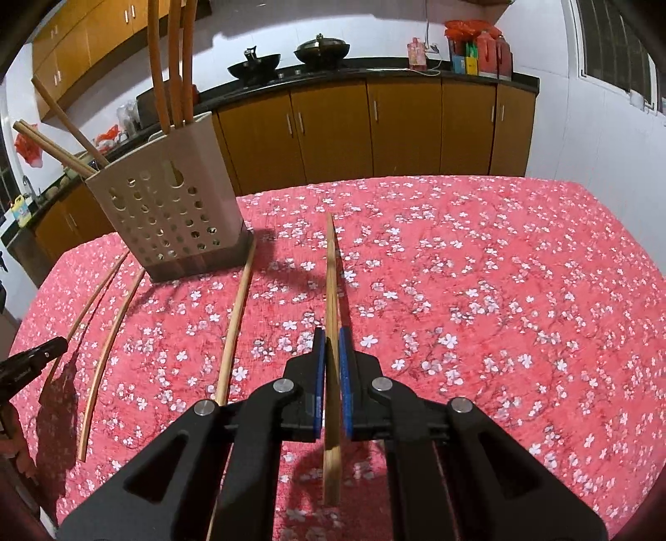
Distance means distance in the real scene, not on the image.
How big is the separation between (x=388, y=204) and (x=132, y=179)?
267 millimetres

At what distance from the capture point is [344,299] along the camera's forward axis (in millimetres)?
197

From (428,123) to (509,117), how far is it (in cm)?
58.7

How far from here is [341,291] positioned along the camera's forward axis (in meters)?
0.203

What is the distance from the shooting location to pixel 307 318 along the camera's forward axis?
18.7 centimetres

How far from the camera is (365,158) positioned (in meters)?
1.290

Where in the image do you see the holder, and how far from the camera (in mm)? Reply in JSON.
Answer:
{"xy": [166, 207], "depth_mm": 184}

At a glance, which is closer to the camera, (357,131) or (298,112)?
(298,112)

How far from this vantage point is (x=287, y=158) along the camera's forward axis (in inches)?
49.01

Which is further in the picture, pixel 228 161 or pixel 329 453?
pixel 228 161

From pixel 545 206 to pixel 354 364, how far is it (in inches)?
14.53

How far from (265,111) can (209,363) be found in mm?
1248

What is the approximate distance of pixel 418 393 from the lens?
136mm

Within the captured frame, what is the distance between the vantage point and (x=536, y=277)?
0.598 ft

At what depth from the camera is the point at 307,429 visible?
0.063 metres

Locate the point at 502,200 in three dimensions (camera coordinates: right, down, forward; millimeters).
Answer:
(227, -93, 280)

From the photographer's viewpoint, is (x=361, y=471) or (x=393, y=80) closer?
(x=361, y=471)

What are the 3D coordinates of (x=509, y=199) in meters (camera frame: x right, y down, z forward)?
(0.243, -0.098, 0.282)
